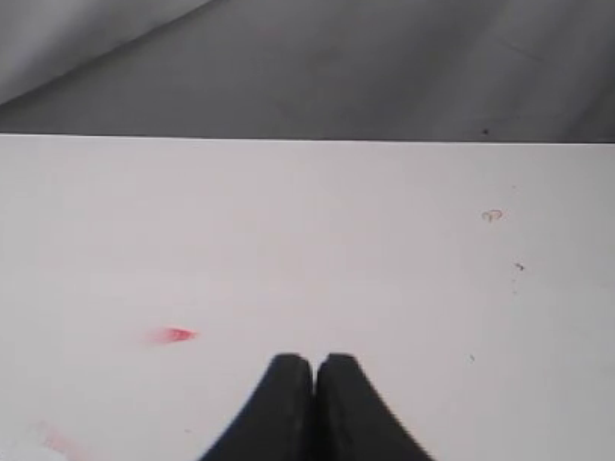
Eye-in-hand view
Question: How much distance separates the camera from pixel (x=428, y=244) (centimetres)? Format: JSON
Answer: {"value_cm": 51.7}

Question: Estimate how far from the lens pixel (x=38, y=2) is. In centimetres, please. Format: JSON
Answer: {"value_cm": 93.1}

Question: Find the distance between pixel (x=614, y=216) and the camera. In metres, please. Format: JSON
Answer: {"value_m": 0.539}

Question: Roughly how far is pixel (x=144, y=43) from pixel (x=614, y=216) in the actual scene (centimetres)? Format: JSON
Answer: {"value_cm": 63.9}

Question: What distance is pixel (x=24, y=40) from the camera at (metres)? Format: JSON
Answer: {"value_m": 0.957}

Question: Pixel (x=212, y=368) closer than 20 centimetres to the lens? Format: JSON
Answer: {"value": false}

